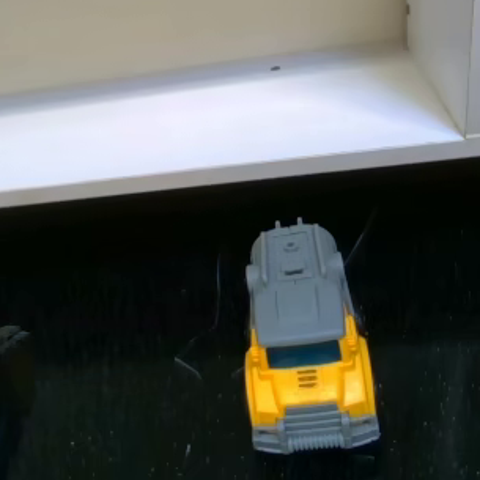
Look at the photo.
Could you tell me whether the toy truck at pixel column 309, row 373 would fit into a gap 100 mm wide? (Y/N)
Y
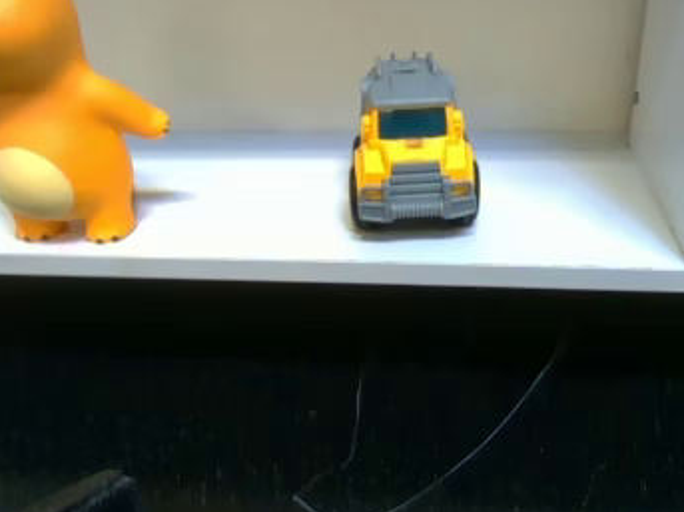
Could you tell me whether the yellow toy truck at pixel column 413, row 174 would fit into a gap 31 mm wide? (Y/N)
N
